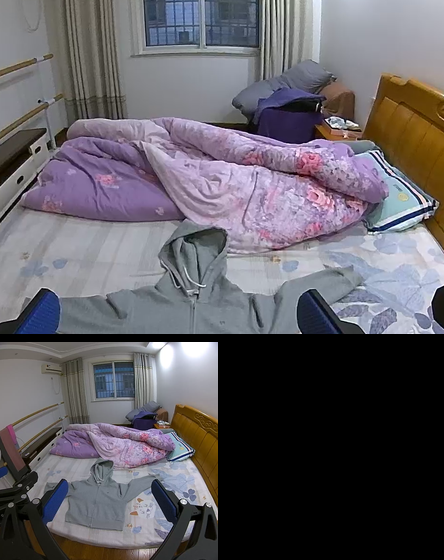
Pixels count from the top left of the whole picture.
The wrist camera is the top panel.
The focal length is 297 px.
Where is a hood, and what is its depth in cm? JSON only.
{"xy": [193, 250], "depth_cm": 104.6}
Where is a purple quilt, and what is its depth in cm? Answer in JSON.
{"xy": [251, 187], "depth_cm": 118.9}
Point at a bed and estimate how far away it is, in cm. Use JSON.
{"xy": [63, 250], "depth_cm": 108.3}
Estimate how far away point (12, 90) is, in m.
2.27
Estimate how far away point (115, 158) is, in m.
1.48
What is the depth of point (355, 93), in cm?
207.7
